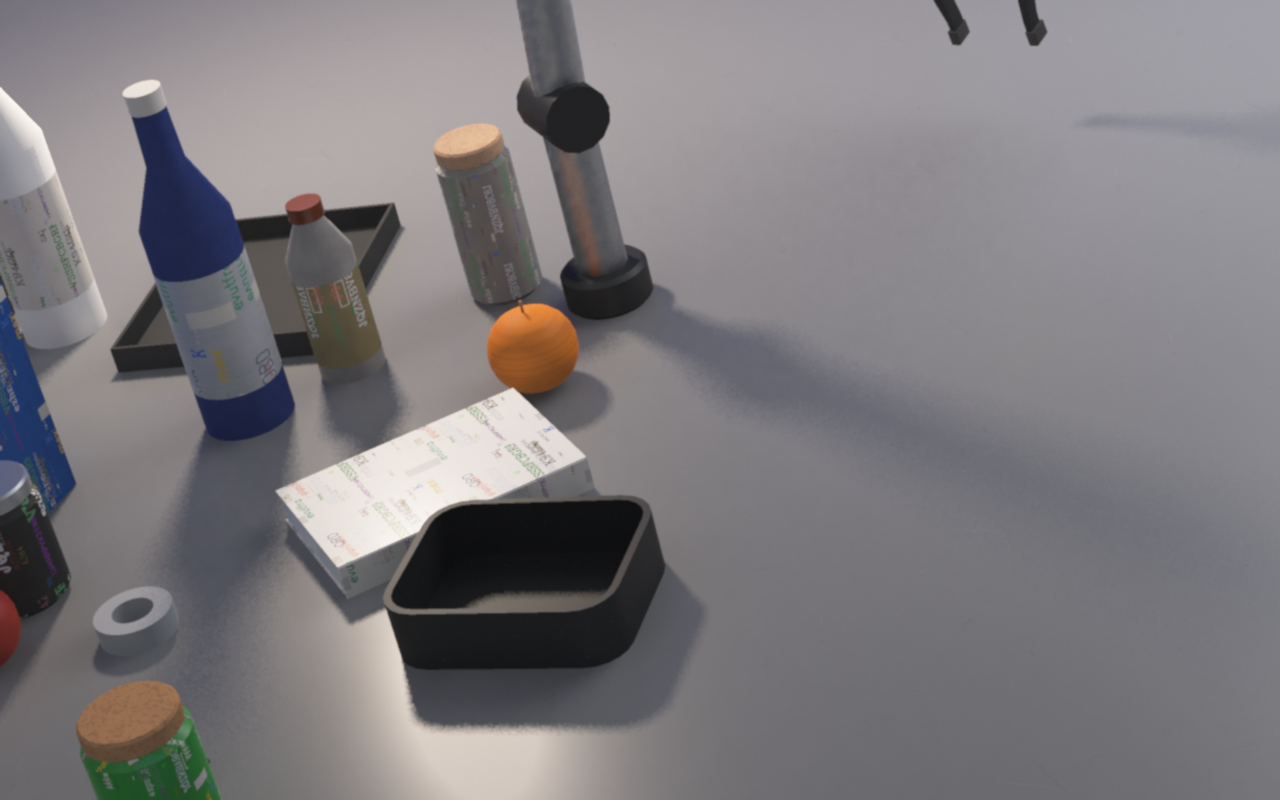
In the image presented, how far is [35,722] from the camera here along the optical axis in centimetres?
201.4

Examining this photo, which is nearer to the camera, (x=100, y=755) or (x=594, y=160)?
(x=100, y=755)

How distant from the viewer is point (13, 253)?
2.478 m

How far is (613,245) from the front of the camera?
2.332 m

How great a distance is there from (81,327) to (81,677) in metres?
0.549

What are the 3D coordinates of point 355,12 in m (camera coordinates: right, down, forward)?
(-0.309, -0.421, 3.073)

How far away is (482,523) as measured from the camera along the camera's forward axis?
80.92 inches

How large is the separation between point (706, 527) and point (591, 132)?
392mm

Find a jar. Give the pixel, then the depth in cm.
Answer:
[143,746], 177.1 cm

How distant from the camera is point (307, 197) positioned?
230.2 cm

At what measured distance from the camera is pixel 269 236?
2.619m

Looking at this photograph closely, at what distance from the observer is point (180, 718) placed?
1793 millimetres

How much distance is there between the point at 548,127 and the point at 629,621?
1.616 feet

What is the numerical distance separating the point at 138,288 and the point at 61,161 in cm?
35.6

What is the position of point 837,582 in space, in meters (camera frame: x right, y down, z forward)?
(0.136, 0.126, 1.948)

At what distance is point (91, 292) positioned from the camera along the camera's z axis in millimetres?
2527

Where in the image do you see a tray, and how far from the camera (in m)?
(526, 583), 2.026 m

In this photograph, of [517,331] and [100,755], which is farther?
[517,331]

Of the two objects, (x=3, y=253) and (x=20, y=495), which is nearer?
(x=20, y=495)
